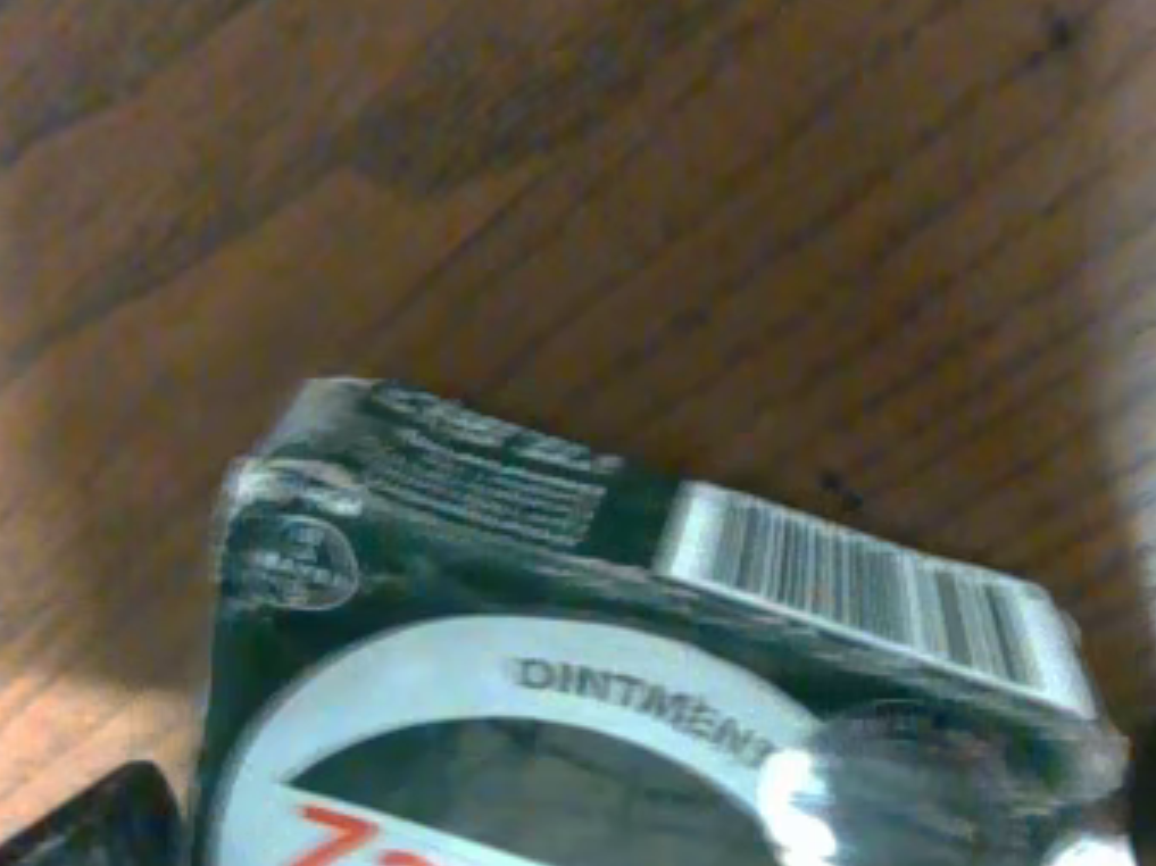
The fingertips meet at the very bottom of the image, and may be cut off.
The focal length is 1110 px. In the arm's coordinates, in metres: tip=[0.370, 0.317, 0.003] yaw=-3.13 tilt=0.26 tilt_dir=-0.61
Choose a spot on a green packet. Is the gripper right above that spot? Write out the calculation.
Green packet: at (663, 751)
Spot straight below the gripper: (632, 846)
Gap right in the picture ≈ 0.005 m
Gap up in the picture ≈ 0.018 m
Picture right, in the arm's axes = (cos(yaw), sin(yaw)) = (cos(-3.13), sin(-3.13)) = (-1.000, -0.012)
Picture up, in the arm's axes = (-sin(yaw), cos(yaw)) = (0.012, -1.000)
Move = gap right · picture right + gap up · picture up = 0.005 · (-1.000, -0.012) + 0.018 · (0.012, -1.000) = (-0.005, -0.018) m
Goal = tip + move = (0.370, 0.317) + (-0.005, -0.018) = (0.365, 0.299) m
Length of the move = √((-0.005)² + (-0.018)²) = 0.019 m
Lined up (within 0.02 m)? 0.019 < 0.02, so yes
